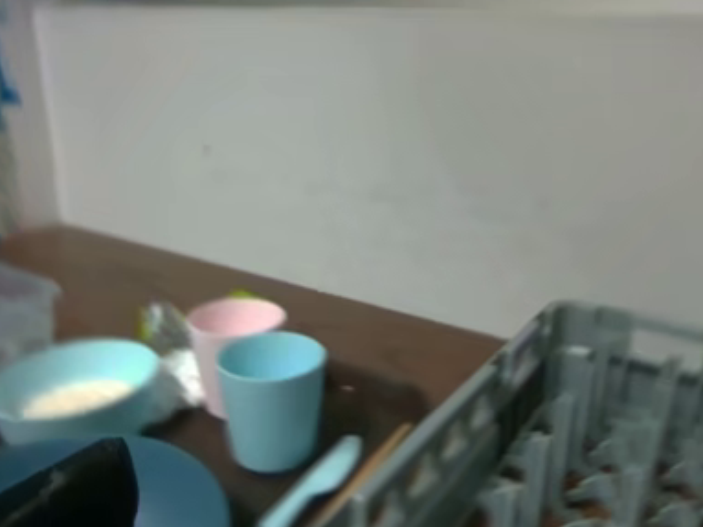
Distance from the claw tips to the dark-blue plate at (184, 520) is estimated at 312 mm.
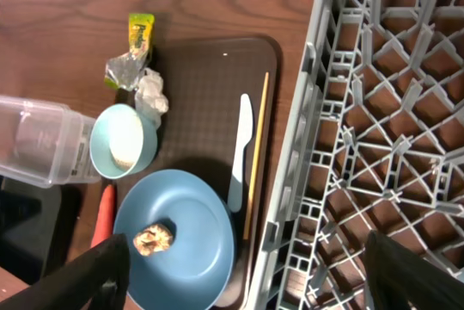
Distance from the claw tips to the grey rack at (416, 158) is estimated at 296 mm.
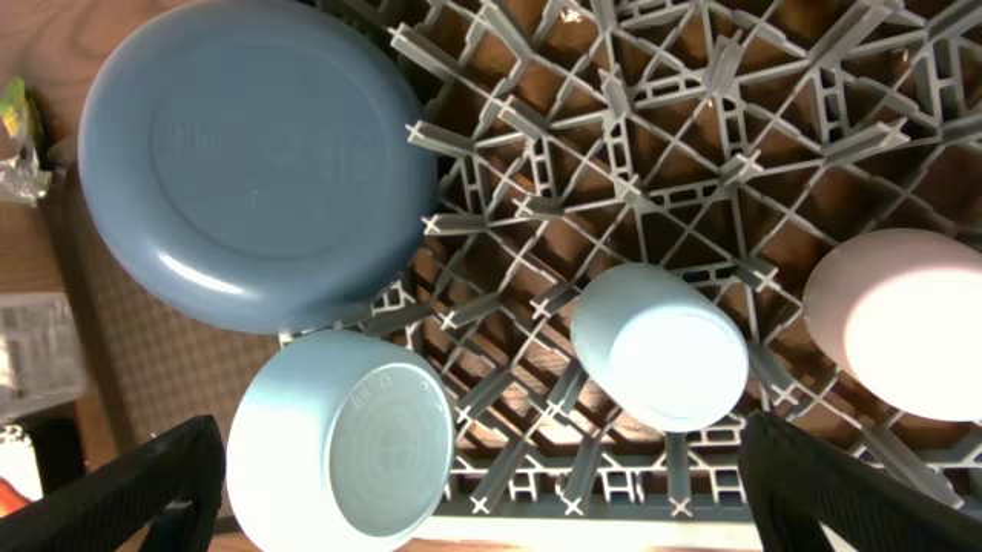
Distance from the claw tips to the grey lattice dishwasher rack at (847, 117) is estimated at 292 mm.
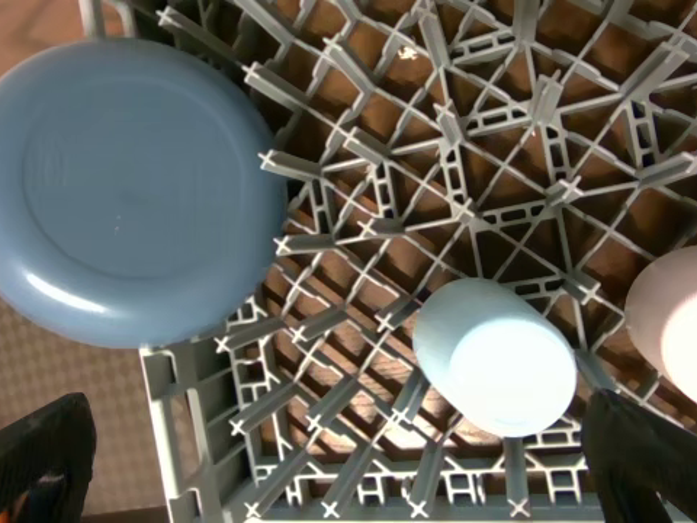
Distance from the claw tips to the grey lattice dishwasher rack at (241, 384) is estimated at 303 mm.
